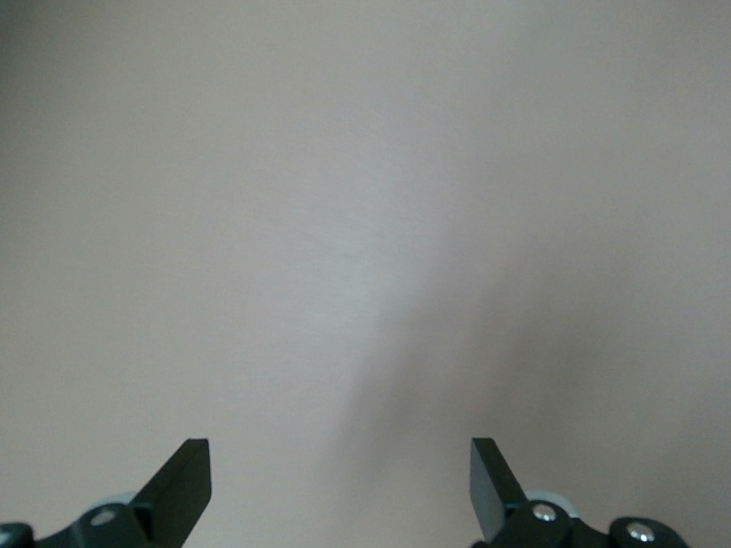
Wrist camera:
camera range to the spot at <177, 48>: 33.1 centimetres
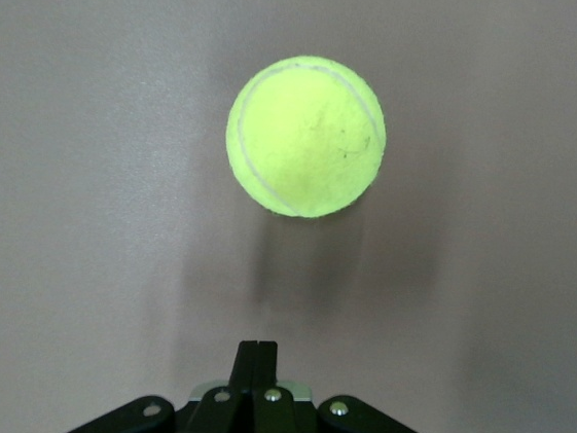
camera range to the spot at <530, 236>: 21.6 centimetres
